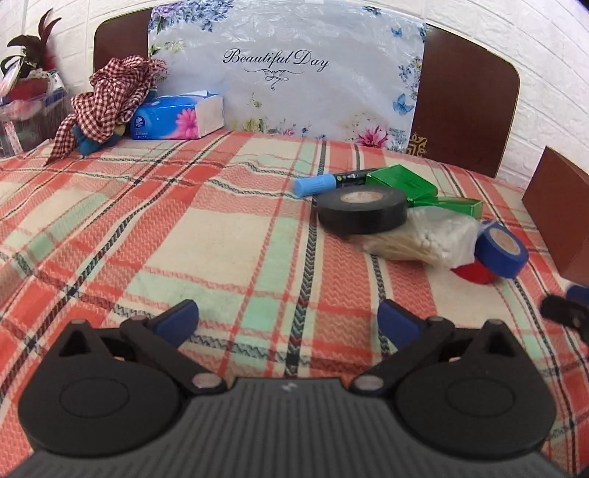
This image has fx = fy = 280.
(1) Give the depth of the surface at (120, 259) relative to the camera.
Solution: About 17.0 centimeters.
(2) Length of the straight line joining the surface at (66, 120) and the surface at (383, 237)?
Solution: About 44.9 centimeters.
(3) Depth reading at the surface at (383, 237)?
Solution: About 19.0 centimeters.
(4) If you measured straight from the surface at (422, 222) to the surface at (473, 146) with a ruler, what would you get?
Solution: About 34.8 centimeters.
